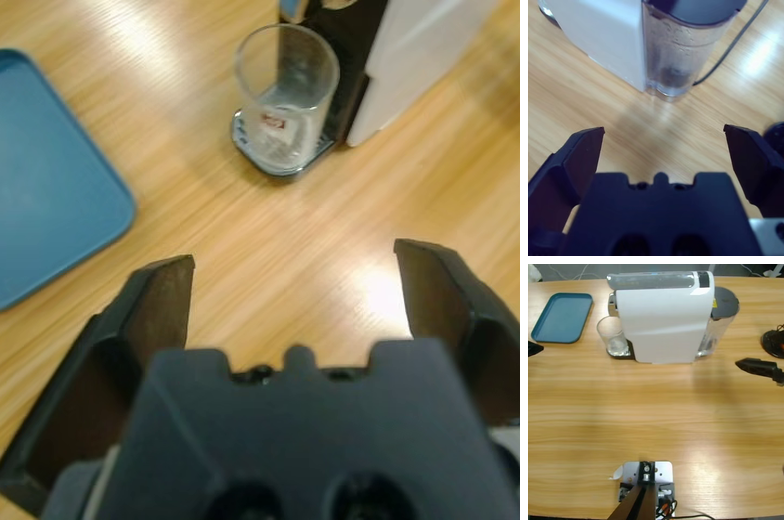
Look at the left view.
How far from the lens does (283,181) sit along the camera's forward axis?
32.8cm

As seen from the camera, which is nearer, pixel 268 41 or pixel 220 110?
pixel 268 41

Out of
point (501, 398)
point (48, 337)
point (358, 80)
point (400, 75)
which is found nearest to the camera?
point (501, 398)

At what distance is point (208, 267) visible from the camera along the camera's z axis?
30.6cm

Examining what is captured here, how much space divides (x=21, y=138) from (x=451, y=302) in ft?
1.30

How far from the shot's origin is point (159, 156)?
0.33 metres

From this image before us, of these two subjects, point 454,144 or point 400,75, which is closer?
point 400,75

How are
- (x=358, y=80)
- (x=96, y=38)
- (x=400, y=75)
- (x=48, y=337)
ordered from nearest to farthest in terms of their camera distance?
1. (x=358, y=80)
2. (x=400, y=75)
3. (x=48, y=337)
4. (x=96, y=38)

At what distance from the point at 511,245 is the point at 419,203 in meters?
0.10

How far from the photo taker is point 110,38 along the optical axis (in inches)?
14.36

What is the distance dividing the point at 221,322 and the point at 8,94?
30.9 centimetres

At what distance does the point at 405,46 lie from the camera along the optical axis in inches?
8.87

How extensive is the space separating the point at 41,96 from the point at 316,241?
306 millimetres

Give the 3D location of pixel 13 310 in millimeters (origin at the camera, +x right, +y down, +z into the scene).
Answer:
(-212, 44, 295)

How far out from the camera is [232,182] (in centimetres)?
32.7

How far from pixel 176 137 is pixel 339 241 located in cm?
19.2

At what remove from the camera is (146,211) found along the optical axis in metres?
0.32

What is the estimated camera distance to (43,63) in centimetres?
35.6

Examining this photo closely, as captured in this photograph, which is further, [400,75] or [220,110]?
[220,110]

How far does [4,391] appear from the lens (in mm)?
278

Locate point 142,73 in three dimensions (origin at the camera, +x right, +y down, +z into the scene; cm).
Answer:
(-11.9, -19.1, 35.5)

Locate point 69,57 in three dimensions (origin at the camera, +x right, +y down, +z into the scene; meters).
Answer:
(-0.194, -0.206, 0.358)

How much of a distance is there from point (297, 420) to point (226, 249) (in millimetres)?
269
